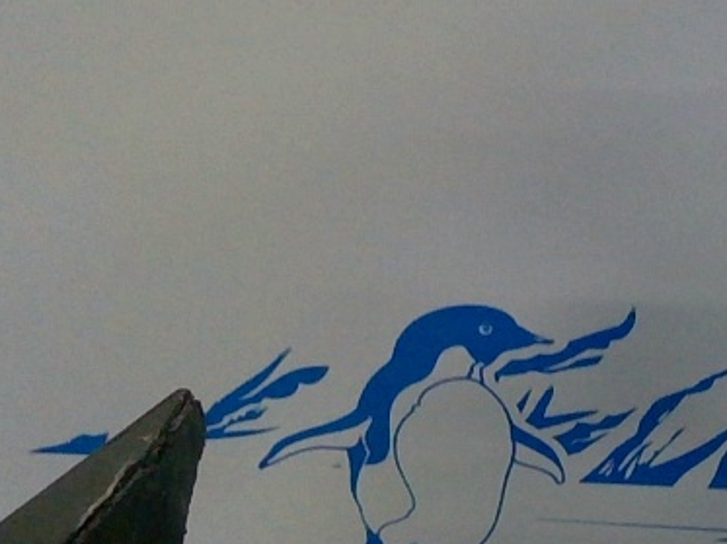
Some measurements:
### Would pixel x=414, y=349 be more than 6 inches from the camera in this shot? Yes or no?
yes

### Would pixel x=611, y=400 be more than 6 inches from the camera in this shot? Yes or no?
yes

### Would the blue penguin at x=441, y=443 be more than 20 inches from the camera in this shot? Yes or no?
no

### Would pixel x=151, y=16 be more than 4 inches from the camera in this shot? Yes or no?
yes

### Would pixel x=597, y=369 be more than 3.8 inches from the camera in this shot? Yes or no?
yes

### Would pixel x=176, y=346 be more than 6.2 inches from the camera in this shot? Yes or no?
yes

### Distance of pixel x=106, y=494 from the lens (inches)? Round it.
3 inches

